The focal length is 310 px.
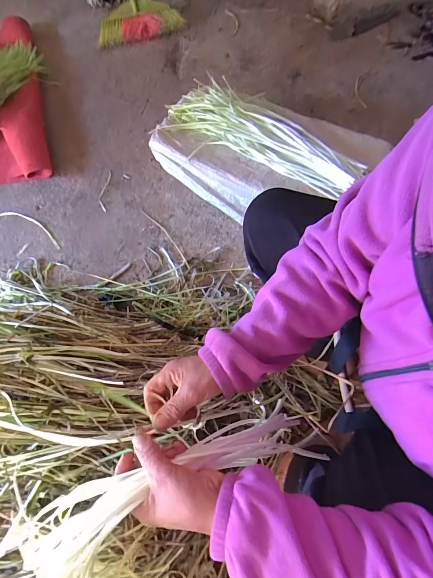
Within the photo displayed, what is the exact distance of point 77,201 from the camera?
3.486ft

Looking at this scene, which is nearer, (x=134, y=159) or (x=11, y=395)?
(x=11, y=395)

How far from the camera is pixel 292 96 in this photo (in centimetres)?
110.0

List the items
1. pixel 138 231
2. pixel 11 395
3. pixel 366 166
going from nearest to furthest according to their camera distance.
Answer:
pixel 11 395 → pixel 366 166 → pixel 138 231

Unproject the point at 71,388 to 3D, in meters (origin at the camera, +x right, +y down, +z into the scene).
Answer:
(-0.228, 0.156, 0.492)

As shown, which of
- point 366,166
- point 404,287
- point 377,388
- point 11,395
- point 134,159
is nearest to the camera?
point 404,287

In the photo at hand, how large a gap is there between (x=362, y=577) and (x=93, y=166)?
1.240 m

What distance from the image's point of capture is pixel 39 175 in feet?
3.694

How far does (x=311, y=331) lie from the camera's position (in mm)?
370

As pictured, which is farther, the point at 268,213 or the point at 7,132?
the point at 7,132

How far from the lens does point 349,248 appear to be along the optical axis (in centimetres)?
32.4

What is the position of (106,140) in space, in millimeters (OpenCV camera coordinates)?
(-418, -564, 1190)

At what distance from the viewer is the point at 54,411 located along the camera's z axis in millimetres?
464

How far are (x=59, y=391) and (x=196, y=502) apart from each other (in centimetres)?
30.9

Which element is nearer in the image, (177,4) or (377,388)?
(377,388)

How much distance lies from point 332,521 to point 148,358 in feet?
1.161

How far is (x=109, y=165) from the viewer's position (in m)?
1.122

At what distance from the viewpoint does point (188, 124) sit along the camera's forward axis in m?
0.952

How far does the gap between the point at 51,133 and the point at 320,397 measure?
1.367m

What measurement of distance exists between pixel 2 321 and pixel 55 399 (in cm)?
17.7

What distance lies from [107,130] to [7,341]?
38.64 inches

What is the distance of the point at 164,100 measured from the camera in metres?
1.236

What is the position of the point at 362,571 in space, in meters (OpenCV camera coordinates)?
(0.110, 0.212, 0.236)
